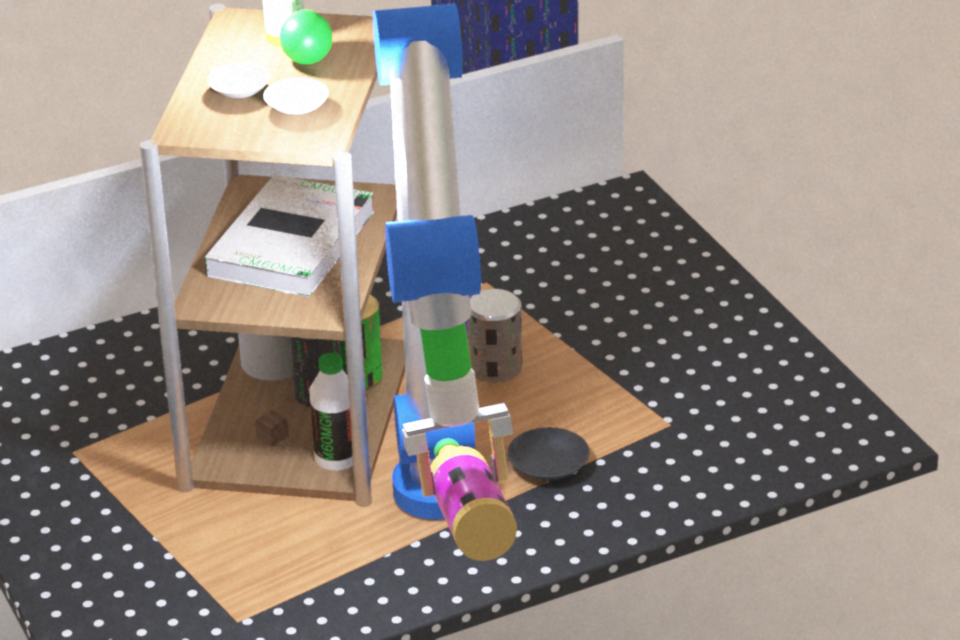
Q1. Tell me how far into the scene the bowl at (x=238, y=79) sits, measured from the camera.
A1. Approximately 3.47 meters.

Q2. How much distance separates the camera from the surface at (x=312, y=168)?
A2. The camera is 4.10 meters from the surface at (x=312, y=168).

Q3. Is the surface at (x=509, y=512) or is the block at (x=272, y=428) the farther one from the camera?
A3. The block at (x=272, y=428), I'd say.

Q4. Quick one: depth of the bottle at (x=331, y=415)?
A4. Roughly 3.60 meters.

